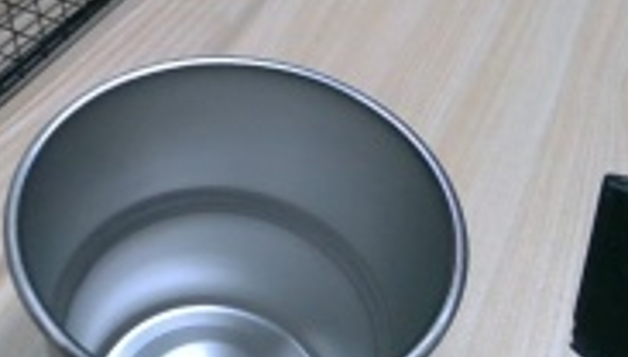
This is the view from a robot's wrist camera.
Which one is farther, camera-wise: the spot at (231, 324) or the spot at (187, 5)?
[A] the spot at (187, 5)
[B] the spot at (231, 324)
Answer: [A]
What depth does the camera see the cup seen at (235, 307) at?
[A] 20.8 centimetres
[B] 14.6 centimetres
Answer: [A]
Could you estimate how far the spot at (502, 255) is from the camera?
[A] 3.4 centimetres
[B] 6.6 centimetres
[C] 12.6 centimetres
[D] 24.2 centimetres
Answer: [D]
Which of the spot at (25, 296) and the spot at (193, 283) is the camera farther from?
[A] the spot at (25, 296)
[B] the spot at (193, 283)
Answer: [B]
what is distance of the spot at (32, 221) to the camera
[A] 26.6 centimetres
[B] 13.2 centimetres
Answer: [B]
